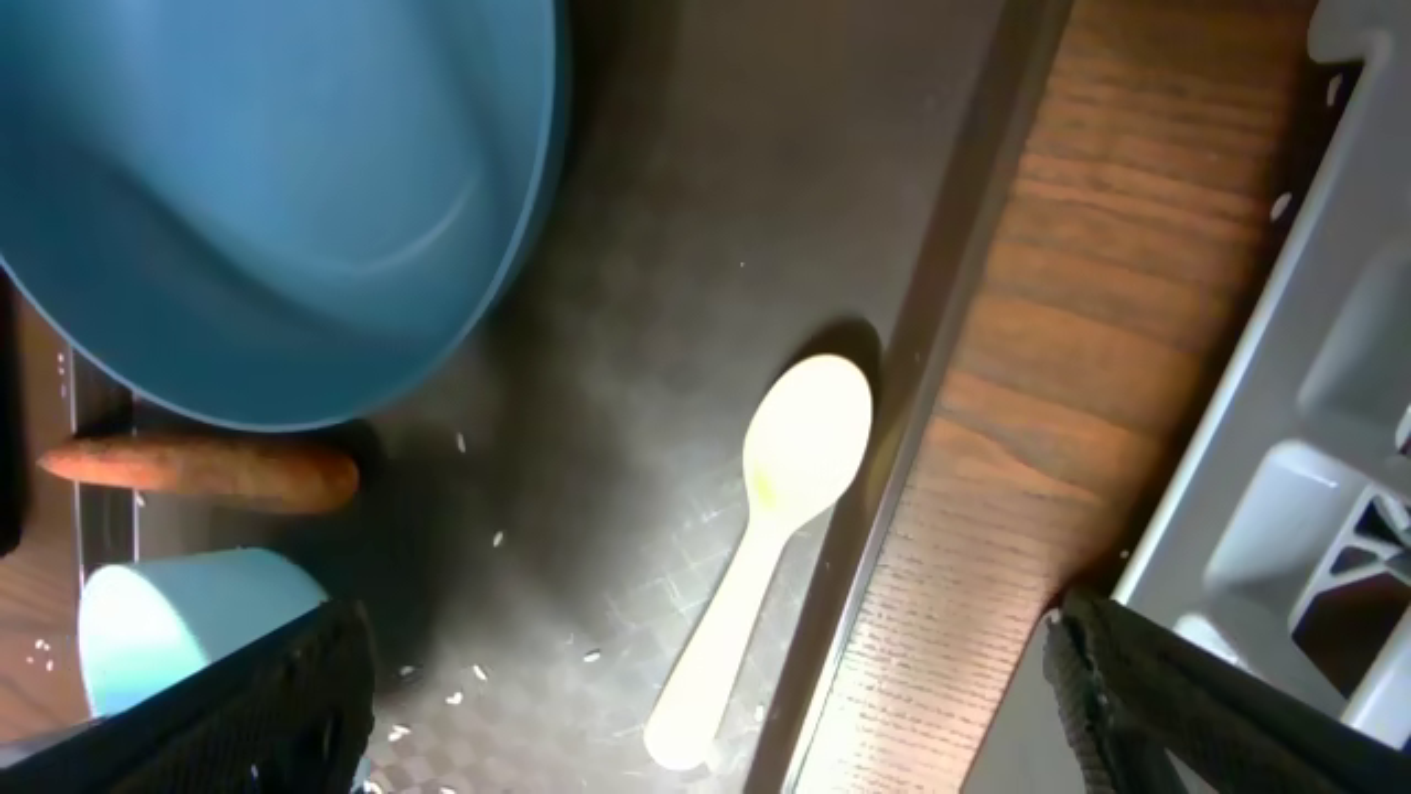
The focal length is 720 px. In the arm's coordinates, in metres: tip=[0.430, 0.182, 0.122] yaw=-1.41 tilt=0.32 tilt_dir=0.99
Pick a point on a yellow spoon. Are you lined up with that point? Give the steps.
Yellow spoon: at (810, 426)
Going straight down, the gripper lands at: (797, 430)
Offset right in the picture ≈ 0.004 m
Offset up in the picture ≈ 0.001 m
Picture right, in the arm's axes = (cos(yaw), sin(yaw)) = (cos(-1.41), sin(-1.41)) = (0.160, -0.987)
Picture up, in the arm's axes = (-sin(yaw), cos(yaw)) = (0.987, 0.160)
Move = offset right × picture right + offset up × picture up = 0.004 × (0.160, -0.987) + 0.001 × (0.987, 0.160) = (0.002, -0.004) m
Goal = tip + move = (0.430, 0.182) + (0.002, -0.004) = (0.432, 0.178) m
Distance to move = √(0.002² + (-0.004)²) = 0.004 m
Lined up (within 0.02 m)? 0.004 < 0.02, so yes
